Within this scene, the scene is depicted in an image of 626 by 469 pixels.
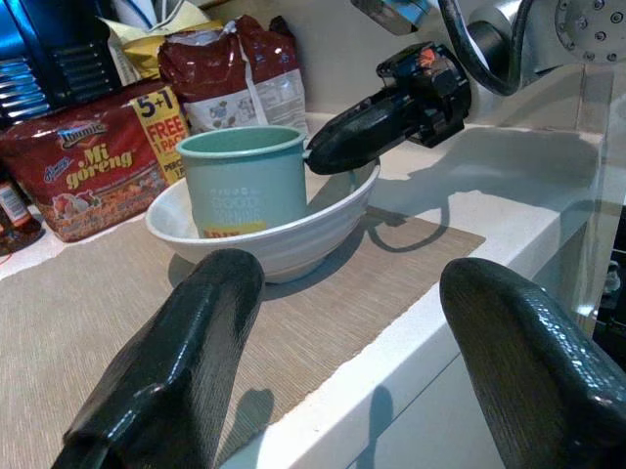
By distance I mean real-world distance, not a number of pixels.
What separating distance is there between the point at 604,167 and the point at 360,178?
0.210m

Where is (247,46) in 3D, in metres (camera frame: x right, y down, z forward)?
(-0.082, -0.225, 0.472)

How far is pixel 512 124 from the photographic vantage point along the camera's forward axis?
36.4 centimetres

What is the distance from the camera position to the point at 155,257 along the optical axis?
0.349m

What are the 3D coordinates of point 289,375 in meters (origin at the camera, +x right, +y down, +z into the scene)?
(-0.014, 0.074, 0.208)

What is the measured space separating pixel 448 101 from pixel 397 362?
153mm

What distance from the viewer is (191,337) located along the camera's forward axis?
6.4cm

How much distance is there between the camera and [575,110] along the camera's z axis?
0.322 metres

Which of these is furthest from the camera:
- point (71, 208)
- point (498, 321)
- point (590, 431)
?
point (71, 208)

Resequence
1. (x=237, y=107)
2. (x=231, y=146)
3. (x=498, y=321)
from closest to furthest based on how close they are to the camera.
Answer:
(x=498, y=321) → (x=231, y=146) → (x=237, y=107)

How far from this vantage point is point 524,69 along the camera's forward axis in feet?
0.806

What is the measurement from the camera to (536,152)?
1.139 ft

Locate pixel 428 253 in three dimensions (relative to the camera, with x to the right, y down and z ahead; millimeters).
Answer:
(78, 13, 275)

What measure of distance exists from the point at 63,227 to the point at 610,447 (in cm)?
46.5

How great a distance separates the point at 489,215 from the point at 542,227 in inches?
1.46

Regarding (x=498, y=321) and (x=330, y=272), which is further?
(x=330, y=272)

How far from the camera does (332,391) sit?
196 millimetres

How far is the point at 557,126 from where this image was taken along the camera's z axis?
336 mm

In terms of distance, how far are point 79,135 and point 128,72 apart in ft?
0.656

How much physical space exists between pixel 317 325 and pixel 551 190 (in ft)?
0.744

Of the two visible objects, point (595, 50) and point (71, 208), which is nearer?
point (595, 50)

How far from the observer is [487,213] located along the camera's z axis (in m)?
0.306

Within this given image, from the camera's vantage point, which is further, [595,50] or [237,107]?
[237,107]
